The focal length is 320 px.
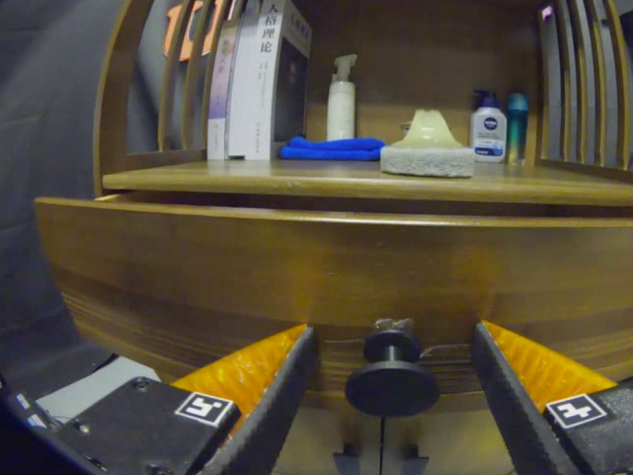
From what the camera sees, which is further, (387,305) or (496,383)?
(387,305)

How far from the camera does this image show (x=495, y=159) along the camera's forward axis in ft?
1.45

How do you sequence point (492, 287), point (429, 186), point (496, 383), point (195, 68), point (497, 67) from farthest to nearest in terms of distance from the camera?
point (497, 67), point (195, 68), point (429, 186), point (492, 287), point (496, 383)

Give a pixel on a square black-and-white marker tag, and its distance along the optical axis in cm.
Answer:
(204, 408), 7.6 cm

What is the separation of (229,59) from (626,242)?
484 mm

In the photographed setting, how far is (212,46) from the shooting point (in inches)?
14.23

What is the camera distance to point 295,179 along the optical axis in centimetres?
20.6

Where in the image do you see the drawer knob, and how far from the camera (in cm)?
[391,379], 10.9 cm

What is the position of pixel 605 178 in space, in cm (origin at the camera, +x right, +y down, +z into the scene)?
(32.5, -7.1, 24.5)

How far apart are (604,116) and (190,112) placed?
534 mm

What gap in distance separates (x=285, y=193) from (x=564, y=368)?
7.40 inches

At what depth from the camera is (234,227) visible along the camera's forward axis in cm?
14.8

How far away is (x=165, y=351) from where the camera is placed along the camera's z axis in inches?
7.73

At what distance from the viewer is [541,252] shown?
11.8 cm

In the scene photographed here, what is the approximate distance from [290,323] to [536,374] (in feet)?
0.38

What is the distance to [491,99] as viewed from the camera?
413 millimetres

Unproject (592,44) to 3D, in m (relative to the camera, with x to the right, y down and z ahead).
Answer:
(0.333, -0.284, 0.211)

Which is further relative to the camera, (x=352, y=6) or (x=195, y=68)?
(x=352, y=6)

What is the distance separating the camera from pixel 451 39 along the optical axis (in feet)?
1.36
